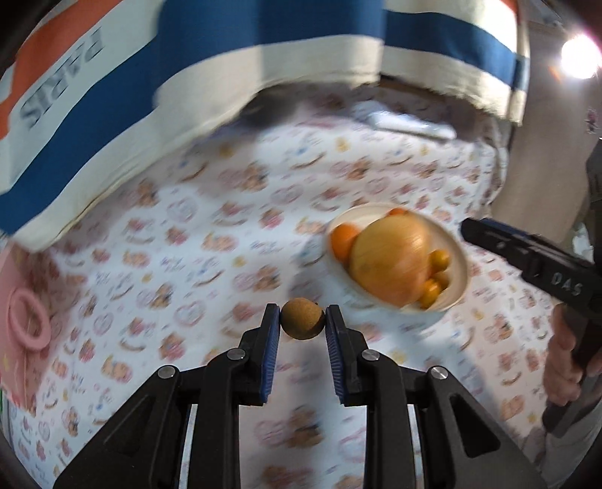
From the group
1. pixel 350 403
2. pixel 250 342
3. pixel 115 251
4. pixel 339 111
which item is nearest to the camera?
pixel 350 403

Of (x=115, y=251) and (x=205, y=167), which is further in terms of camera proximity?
(x=115, y=251)

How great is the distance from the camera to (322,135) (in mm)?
240

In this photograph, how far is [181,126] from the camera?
118mm

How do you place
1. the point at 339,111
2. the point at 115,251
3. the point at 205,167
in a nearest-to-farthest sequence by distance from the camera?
the point at 205,167 → the point at 115,251 → the point at 339,111

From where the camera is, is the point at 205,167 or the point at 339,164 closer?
the point at 205,167

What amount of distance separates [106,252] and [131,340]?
14.0 cm

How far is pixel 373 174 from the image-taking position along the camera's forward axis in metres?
0.29

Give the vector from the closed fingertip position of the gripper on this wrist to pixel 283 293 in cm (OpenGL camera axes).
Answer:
(-1.8, -1.2, -11.9)

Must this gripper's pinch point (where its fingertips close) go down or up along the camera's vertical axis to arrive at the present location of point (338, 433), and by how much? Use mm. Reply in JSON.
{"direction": "down", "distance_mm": 113}

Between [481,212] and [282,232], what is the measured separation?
17.72 inches

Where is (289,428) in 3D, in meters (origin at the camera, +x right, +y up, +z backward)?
(-0.009, -0.144, -0.147)

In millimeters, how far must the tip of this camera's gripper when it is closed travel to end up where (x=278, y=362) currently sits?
93

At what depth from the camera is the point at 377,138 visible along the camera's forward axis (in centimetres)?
25.3

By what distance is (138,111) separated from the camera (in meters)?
0.13

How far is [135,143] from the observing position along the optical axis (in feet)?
0.49

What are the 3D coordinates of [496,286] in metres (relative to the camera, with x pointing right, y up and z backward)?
(0.300, -0.054, -0.255)

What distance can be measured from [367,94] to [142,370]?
1.660ft

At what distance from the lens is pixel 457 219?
38.8 centimetres

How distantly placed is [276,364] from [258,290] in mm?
89

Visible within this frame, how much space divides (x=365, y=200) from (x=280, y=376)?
0.27m

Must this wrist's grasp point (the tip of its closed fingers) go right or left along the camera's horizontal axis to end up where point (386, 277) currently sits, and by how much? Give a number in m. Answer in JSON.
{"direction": "right", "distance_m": 0.073}

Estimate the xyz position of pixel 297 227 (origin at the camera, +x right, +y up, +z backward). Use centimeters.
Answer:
(-0.4, 3.4, -32.4)

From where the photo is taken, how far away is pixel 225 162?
227mm

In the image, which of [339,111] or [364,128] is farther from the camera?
[339,111]

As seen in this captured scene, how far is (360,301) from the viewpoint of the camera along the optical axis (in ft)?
0.79

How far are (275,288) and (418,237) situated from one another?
15.9 cm
